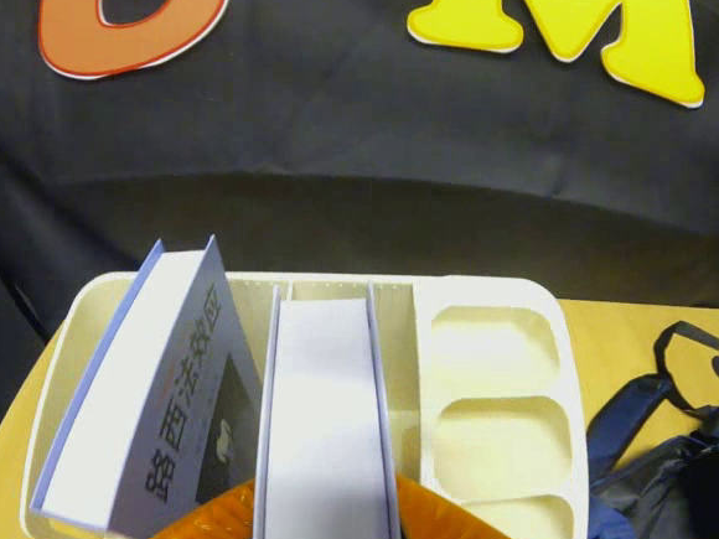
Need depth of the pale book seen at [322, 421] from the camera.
112 mm
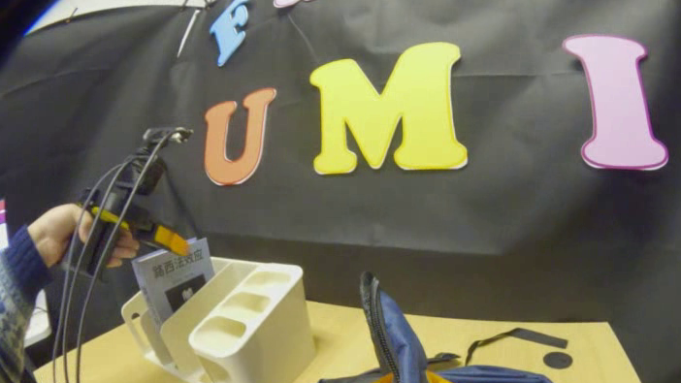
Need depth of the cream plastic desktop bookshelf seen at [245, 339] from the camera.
354 mm
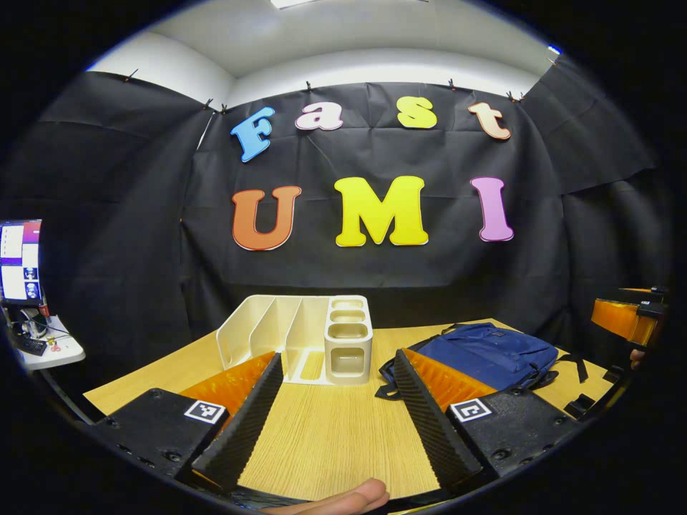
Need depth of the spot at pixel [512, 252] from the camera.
675 mm
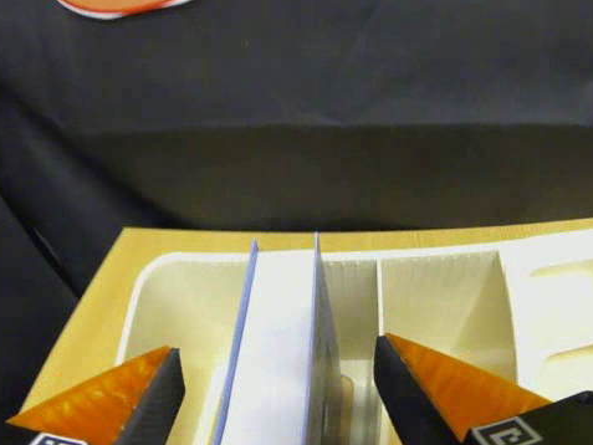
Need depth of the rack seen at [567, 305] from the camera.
199 mm
